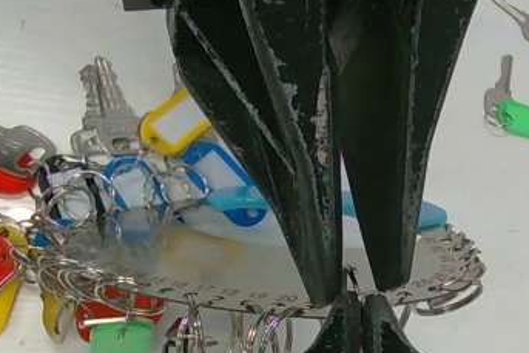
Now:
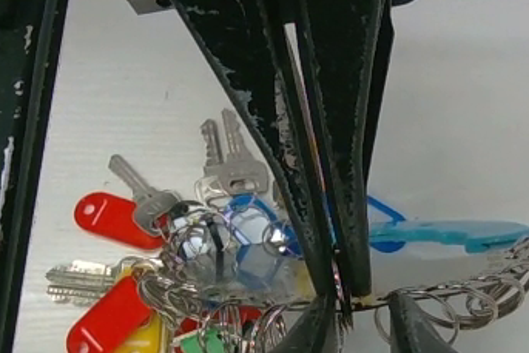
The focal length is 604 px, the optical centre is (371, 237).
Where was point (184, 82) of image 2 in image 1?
[44, 13]
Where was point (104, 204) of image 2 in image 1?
out of view
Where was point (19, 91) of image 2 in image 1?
out of view
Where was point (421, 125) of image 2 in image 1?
hidden
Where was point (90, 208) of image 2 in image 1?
out of view
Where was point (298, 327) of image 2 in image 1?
on the gripper
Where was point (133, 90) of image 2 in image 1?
out of view
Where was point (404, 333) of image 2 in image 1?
on the gripper
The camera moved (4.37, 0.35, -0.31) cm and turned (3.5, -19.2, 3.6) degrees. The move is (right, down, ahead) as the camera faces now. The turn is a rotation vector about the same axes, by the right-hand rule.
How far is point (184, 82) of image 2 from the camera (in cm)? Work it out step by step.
Match in image 1: (44, 13)
Lens distortion: small
Corrected for the turn = (44, 13) rotated by (-3.5, 19.2, -3.6) degrees = (266, 89)
Shift in x = 266 - 184 = 82 px
Pixels from centre = 266 - 371 = -105 px
Depth = (focal length · move right - pixels from centre · move ahead) / shift = (604 · 4.37 - (-105) · (-0.31)) / 82 = (2639.48 - 32.55) / 82 = 2606.93 / 82 = 31.8 cm
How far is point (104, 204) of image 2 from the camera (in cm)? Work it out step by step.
Match in image 1: out of view, so can't triangulate
Estimated depth ≈ 29.5 cm
